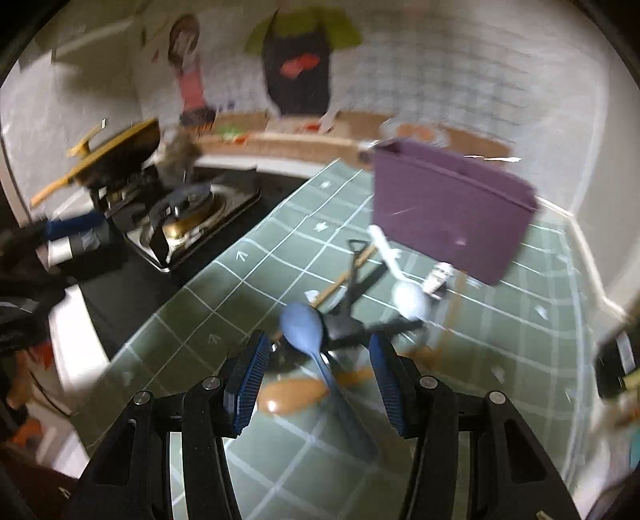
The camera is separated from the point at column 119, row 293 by 25 cm.
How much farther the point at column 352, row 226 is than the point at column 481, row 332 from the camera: 12 cm.
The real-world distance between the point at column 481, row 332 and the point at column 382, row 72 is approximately 39 cm.
